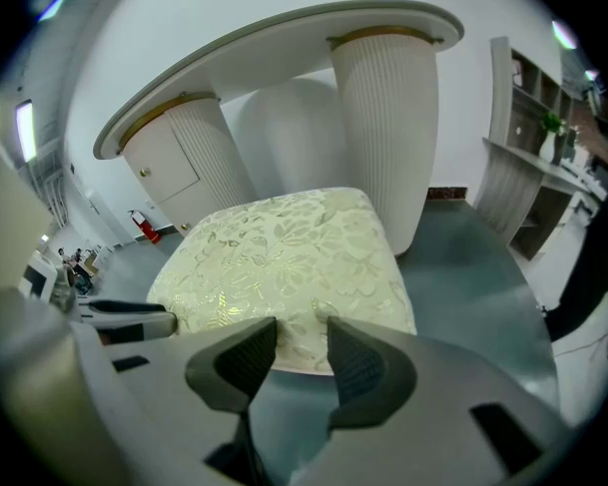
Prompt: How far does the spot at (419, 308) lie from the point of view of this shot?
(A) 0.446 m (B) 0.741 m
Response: (A)

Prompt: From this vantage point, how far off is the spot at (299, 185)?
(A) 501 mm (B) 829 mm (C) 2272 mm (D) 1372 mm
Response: (B)

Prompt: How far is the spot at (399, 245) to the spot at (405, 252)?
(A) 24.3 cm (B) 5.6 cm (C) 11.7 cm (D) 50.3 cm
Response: (C)

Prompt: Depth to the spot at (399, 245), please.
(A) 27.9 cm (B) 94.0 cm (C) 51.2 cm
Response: (C)

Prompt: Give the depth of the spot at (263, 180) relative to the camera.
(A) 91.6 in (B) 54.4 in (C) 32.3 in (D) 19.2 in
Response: (C)

